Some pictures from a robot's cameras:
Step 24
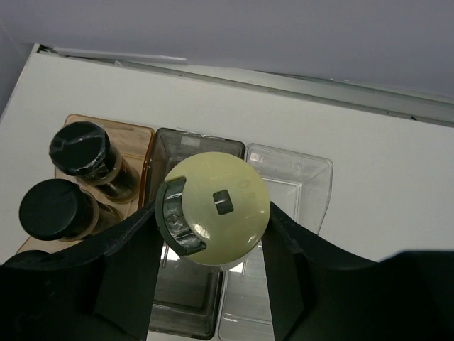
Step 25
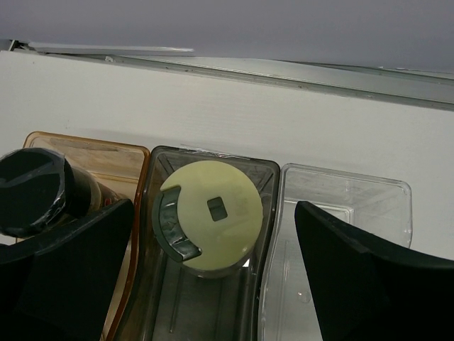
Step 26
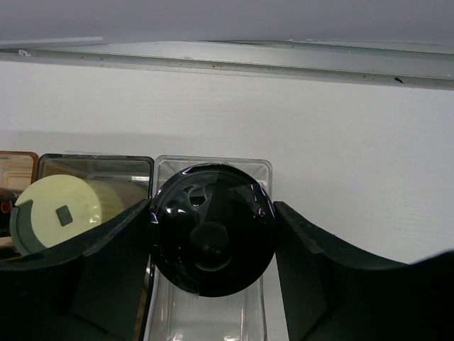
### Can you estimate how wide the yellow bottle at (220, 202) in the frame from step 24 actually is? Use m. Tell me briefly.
The yellow bottle at (220, 202) in the frame from step 24: about 0.047 metres.

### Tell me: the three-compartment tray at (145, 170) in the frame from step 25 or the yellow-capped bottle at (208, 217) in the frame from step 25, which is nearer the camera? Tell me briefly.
The yellow-capped bottle is nearer.

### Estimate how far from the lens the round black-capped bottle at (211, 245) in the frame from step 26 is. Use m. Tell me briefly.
The depth is 0.119 metres.

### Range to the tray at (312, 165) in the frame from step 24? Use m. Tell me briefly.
Maybe 0.317 metres.

